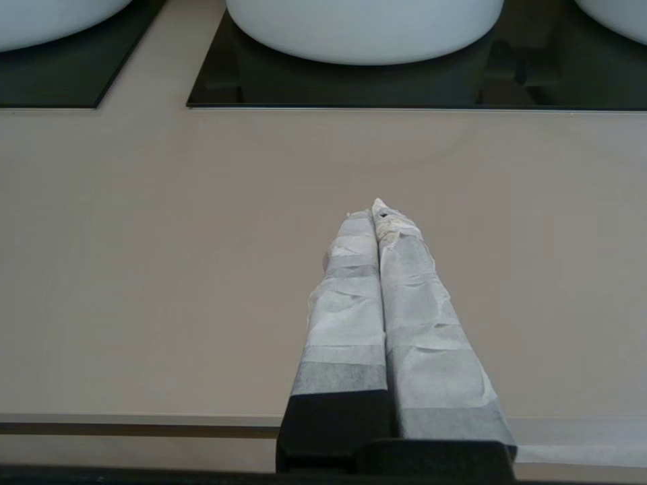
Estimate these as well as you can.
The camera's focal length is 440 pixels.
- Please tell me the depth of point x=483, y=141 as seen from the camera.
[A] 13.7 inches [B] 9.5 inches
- A
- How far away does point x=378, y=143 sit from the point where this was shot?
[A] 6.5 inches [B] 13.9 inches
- B
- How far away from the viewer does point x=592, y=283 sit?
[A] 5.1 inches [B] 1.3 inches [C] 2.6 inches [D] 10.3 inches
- D
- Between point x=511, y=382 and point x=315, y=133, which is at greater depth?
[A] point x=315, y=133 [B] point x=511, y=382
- A
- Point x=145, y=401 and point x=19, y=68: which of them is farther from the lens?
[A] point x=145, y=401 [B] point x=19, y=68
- B
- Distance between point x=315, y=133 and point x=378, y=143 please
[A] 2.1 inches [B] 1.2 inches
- A
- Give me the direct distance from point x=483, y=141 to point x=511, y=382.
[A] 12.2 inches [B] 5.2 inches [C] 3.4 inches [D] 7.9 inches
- D
